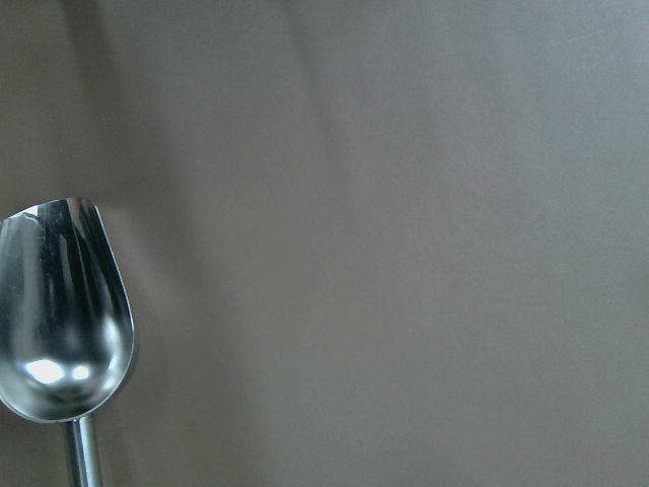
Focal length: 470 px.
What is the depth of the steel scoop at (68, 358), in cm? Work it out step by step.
Physical size ≈ 17.2 cm
Endpoints: (68, 199), (68, 467)
Apparent size = 467 - 199 = 268 px
Distance = focal length × physical size / apparent size = 470 × 17.2 / 268 = 30.2 cm
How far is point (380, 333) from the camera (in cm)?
33.7
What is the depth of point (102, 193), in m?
0.331
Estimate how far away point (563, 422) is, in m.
0.340
